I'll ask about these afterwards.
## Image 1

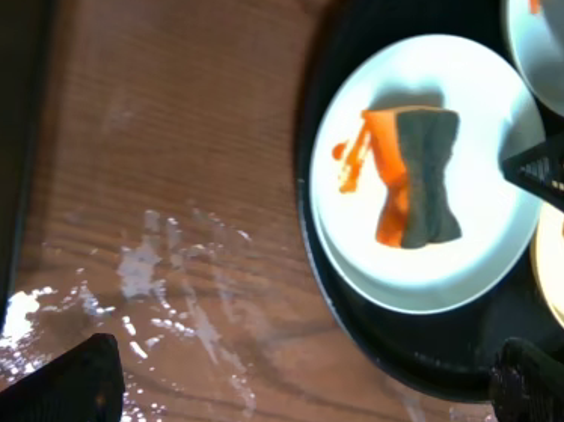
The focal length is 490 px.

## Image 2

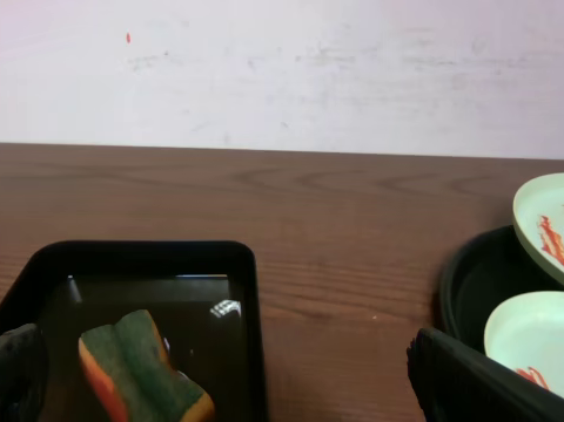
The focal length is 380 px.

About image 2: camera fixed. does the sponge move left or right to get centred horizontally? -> right
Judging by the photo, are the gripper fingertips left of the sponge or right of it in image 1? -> left
